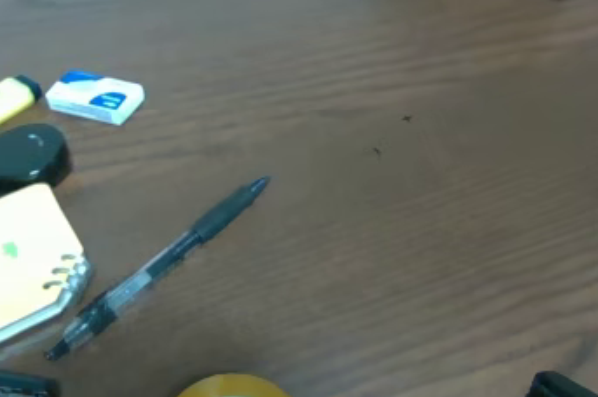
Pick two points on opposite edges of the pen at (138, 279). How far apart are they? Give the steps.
Physical size ~ 14.4 cm
Endpoints: (46, 358), (261, 177)
Size in the image = sqrt((261 - 46)**2 + (358 - 177)**2) = 281 px
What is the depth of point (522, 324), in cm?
25.4
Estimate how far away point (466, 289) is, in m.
0.267
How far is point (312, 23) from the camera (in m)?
0.441
